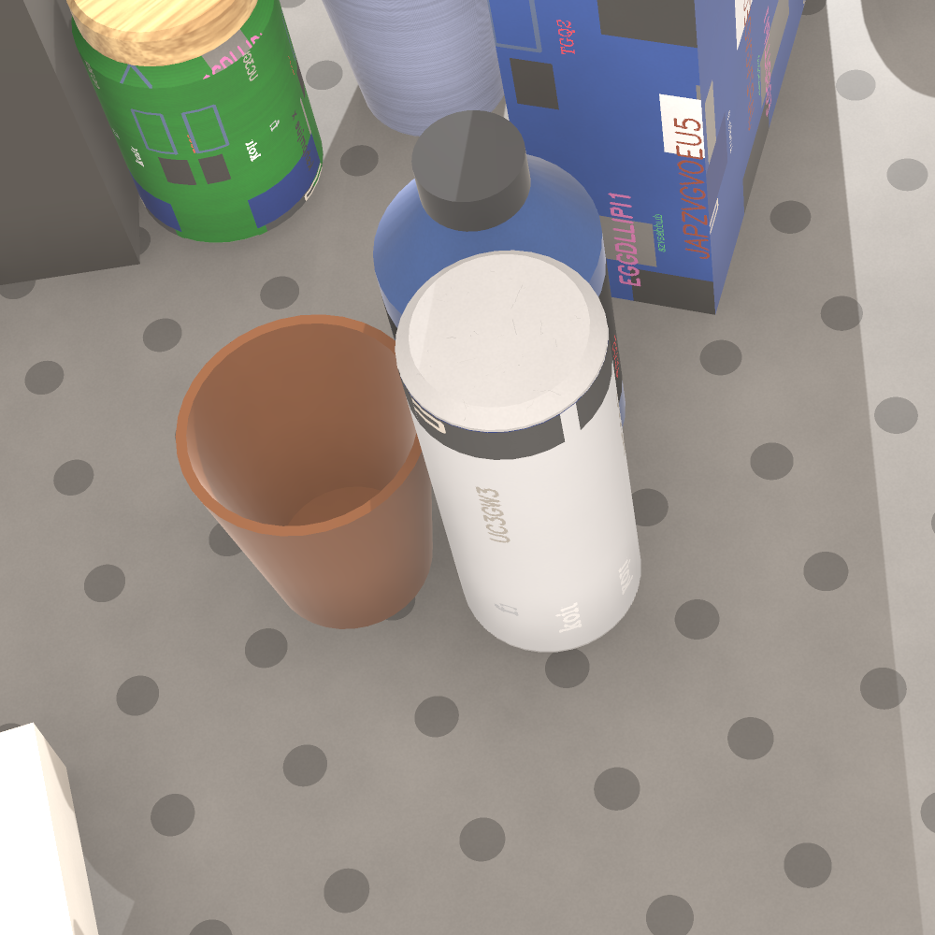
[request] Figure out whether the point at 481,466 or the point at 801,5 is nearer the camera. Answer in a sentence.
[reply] Between the point at 801,5 and the point at 481,466, the one closer to the camera is the point at 481,466.
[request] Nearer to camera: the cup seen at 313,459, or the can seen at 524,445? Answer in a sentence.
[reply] Looking at the cup seen at 313,459 and the can seen at 524,445, the camera sits closer to the can.
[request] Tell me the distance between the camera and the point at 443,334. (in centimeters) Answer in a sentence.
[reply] The z-distance from the camera to the point at 443,334 is 56.2 cm.
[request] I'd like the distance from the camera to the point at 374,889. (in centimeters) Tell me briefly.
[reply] The depth at the point at 374,889 is 63.4 cm.
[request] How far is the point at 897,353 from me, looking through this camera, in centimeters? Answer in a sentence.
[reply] From where the picture was taken, the point at 897,353 is about 69.8 cm away.
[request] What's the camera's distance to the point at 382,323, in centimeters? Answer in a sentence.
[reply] From the viewpoint of this photo, the point at 382,323 is 72.9 cm away.
